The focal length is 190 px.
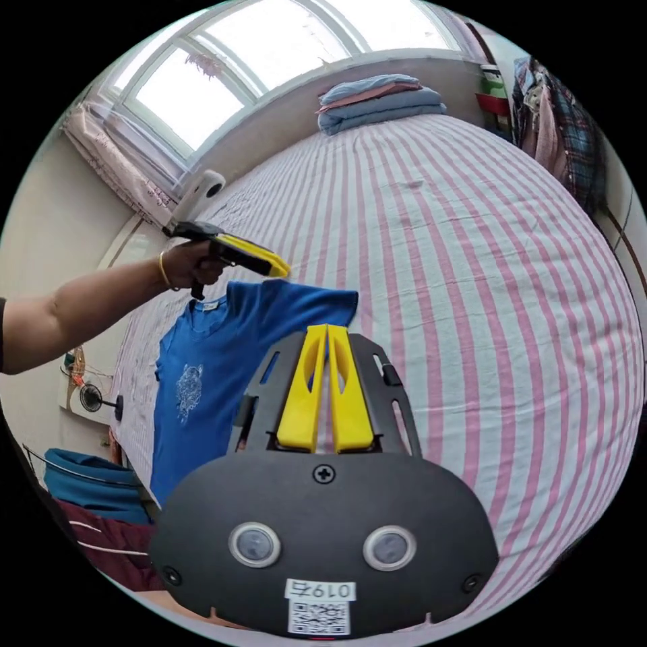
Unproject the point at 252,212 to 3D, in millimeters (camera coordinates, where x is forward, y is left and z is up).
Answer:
(524, 237, 375)

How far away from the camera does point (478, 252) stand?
18.2cm

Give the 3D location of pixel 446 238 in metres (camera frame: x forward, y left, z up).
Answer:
(0.209, -0.167, 0.122)

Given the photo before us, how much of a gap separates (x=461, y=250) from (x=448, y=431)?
0.213m

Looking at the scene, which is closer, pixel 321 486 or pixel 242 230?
pixel 321 486

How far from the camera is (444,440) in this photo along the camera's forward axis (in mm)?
131

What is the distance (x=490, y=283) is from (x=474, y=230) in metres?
0.092

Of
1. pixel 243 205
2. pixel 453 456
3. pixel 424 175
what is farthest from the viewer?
pixel 243 205

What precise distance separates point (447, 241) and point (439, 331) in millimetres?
134

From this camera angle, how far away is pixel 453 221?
0.706 ft

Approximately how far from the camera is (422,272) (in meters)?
0.207

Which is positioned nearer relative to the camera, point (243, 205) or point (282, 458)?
point (282, 458)

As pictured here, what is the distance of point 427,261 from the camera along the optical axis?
8.21 inches

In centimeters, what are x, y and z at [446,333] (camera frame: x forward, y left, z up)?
(16.8, -12.4, -0.7)

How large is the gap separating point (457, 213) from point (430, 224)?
2.23 inches

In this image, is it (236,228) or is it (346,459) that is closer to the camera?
(346,459)

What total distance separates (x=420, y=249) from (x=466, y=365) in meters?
0.157

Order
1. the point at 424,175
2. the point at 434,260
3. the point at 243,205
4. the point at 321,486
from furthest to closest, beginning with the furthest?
the point at 243,205
the point at 424,175
the point at 434,260
the point at 321,486

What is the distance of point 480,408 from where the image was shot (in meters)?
0.127

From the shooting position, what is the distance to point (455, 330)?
16.5 centimetres

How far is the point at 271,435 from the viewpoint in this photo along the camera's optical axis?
60mm

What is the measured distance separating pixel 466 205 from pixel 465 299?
0.188 m

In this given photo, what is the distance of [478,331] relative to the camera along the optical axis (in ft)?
0.505
